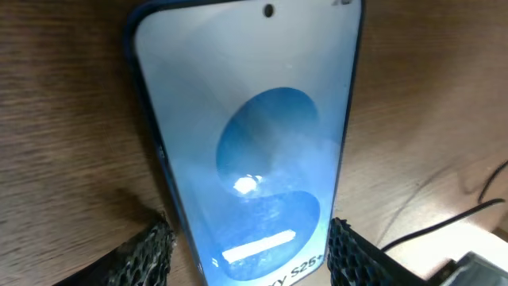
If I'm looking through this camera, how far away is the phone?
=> 7.2 cm
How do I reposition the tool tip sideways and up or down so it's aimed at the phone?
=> 0.2 cm to the left, 6.0 cm up
